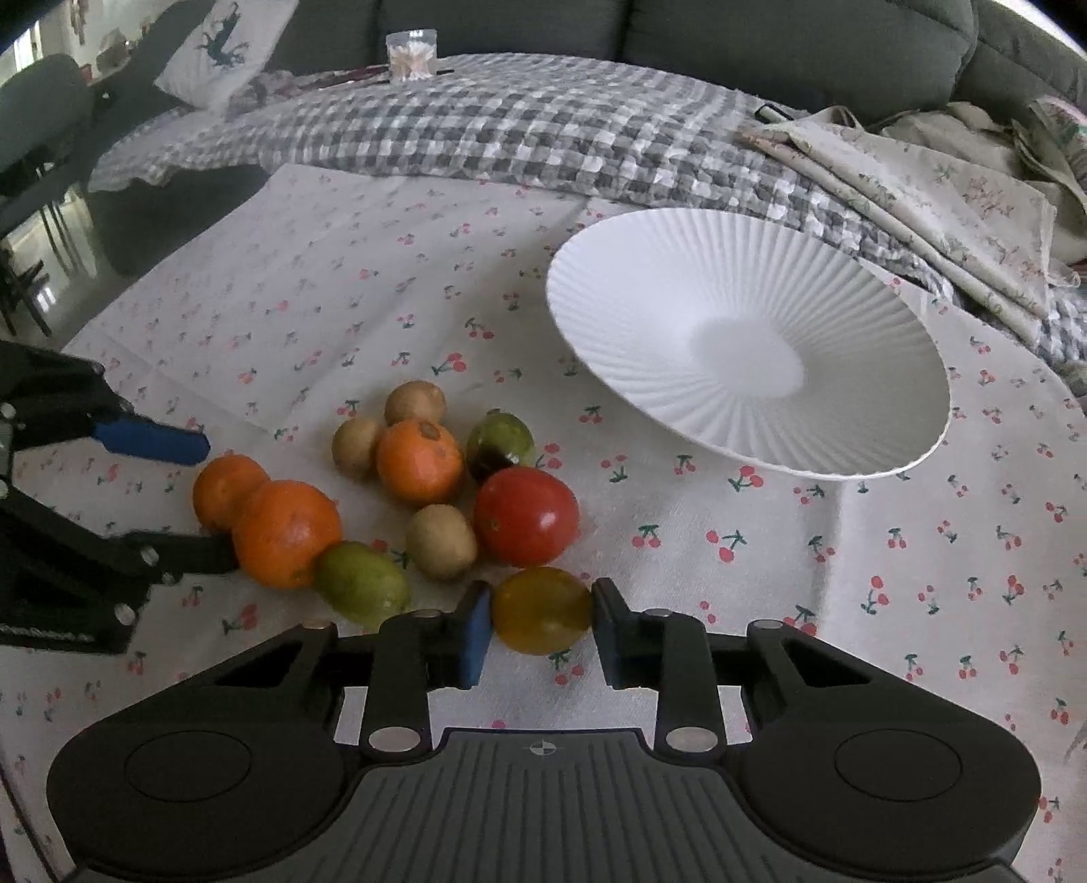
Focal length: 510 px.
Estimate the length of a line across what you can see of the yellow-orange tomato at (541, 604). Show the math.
Actual size ~ 2.6 cm
Endpoints: (541, 566), (541, 656)
Apparent size = 656 - 566 = 90 px
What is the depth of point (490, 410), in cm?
23.9
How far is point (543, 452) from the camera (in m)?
0.223
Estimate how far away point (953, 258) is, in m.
0.284
